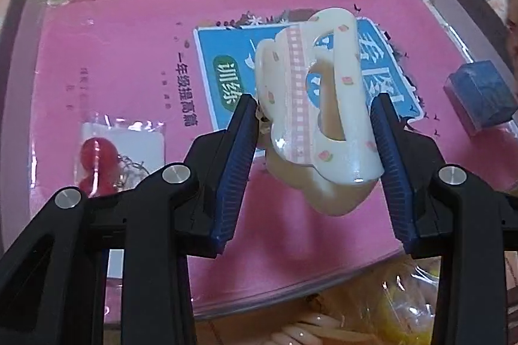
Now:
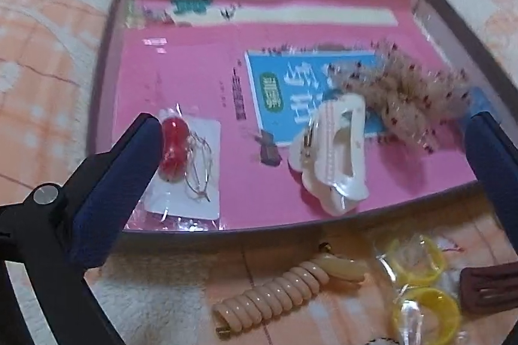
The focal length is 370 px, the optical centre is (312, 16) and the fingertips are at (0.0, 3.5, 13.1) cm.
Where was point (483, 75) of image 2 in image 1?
[488, 42]
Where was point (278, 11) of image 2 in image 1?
out of view
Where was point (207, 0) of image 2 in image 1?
out of view
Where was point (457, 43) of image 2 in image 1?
[455, 2]
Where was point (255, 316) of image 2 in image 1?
out of view
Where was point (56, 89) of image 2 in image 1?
out of view
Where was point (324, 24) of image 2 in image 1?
out of view
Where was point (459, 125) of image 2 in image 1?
[466, 107]
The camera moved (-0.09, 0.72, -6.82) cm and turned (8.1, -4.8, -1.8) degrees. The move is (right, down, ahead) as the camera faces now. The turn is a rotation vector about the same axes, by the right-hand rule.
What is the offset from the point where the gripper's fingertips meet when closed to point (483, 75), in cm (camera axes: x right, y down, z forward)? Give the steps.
Same point in image 1: (488, 42)
Lens distortion: noticeable, but triangulation still works here
With the camera's turn undone = (488, 42) rotated by (-8.1, 4.8, 1.8) degrees = (530, 104)
Parallax in x = 530 - 483 = 47 px
Pixels from centre = 530 - 312 = 218 px
Depth = (focal length × move right - pixels from centre × move ahead) / parallax = (370 × (-0.09) - 218 × (-6.82)) / 47 = (-33.3 - (-1486.76)) / 47 = 1453.46 / 47 = 30.9 cm
Right of the camera ≈ 15.6 cm
Down from the camera ≈ 5.4 cm
From the fingertips = (right, down, depth) - fingertips = (15.6, 5.4, 30.9) - (0.0, 3.5, 13.1) = (15.6, 1.9, 17.8) cm
Between the fingers? no
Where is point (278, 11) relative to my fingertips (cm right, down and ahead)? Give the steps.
Same point in image 1: out of view, so can't triangulate
Estimated depth ≈ 33.2 cm
Right of the camera = (x - centre x) × depth / focal length = (278 - 312) × 33.2 / 370 = -3.1 cm
Down from the camera = (y - centre y) × depth / focal length = (11 - 16) × 33.2 / 370 = -0.4 cm
From the fingertips = (right, down, depth) - fingertips = (-3.1, -0.4, 33.2) - (0.0, 3.5, 13.1) = (-3.1, -3.9, 20.1) cm
Between the fingers? no
